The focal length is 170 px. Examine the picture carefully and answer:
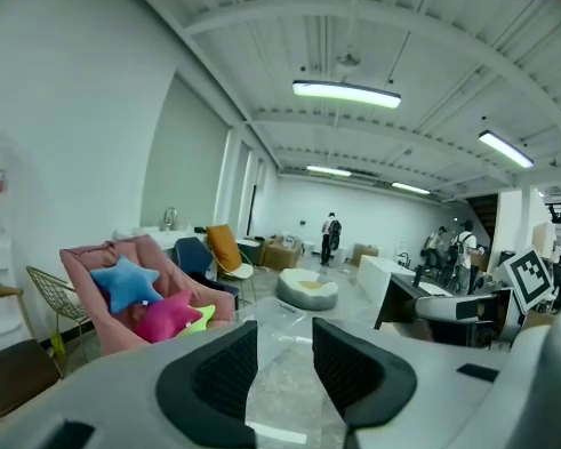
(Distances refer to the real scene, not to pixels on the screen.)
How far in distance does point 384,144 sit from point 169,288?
3.922 metres

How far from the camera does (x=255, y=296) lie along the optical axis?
216.1cm

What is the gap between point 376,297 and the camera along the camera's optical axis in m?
2.443

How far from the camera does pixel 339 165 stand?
4144mm

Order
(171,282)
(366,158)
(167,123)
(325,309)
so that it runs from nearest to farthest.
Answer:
(171,282), (167,123), (325,309), (366,158)

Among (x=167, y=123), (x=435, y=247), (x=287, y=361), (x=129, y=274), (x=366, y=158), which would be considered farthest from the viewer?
(x=435, y=247)

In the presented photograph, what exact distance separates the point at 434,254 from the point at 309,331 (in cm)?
563.2

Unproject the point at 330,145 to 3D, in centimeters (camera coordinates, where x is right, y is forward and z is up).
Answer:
(111.5, 363.4, 177.0)

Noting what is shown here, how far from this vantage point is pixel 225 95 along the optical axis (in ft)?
7.065

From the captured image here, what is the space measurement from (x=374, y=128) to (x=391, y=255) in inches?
150.96

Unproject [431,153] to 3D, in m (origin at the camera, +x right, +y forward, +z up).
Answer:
(2.872, 2.593, 1.404)

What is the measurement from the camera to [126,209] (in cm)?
117.3

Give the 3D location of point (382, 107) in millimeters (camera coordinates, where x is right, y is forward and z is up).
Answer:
(1425, 2008, 1668)

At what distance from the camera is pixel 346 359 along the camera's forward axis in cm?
6.9

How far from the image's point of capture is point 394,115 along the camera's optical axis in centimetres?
207.3

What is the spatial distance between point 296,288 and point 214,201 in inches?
75.93

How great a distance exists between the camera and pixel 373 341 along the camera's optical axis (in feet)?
0.224

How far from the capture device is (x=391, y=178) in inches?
170.69

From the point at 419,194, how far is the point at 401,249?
175.3 cm

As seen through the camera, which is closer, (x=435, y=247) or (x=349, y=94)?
(x=349, y=94)

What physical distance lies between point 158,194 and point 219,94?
1.603 metres

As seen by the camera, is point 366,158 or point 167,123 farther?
point 366,158

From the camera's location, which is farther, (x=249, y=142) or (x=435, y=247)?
(x=435, y=247)
